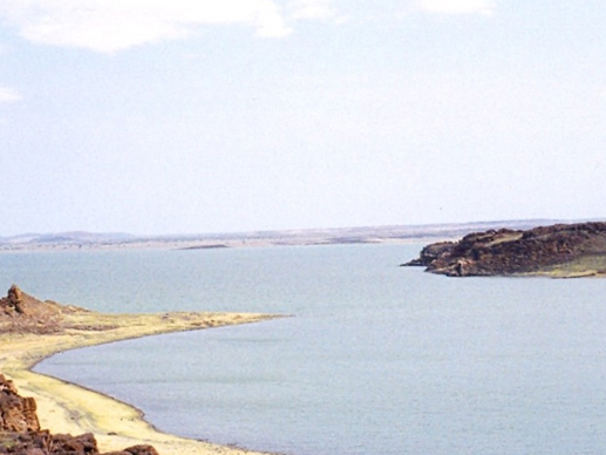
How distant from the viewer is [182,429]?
29067 mm

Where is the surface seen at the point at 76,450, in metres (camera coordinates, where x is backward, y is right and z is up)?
(-18.52, -3.90, -3.89)

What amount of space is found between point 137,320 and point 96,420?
121 feet

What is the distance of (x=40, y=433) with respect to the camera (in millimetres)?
20980

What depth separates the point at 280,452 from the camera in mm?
25192

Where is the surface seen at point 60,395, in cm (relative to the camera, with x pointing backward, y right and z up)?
(-3492, -785, -550)

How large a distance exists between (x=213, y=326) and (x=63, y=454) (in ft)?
154

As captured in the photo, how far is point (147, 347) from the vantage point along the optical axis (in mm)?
53460

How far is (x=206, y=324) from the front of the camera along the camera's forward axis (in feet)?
215

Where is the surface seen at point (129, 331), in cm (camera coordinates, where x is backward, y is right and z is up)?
(-6139, -989, -600)

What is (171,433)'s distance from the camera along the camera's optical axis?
28.4m

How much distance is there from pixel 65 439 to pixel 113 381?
20.7 meters

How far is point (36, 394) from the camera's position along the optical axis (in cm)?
3497

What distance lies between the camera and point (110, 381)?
131 ft

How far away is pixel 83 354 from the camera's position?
167ft

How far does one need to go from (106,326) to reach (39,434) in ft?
140
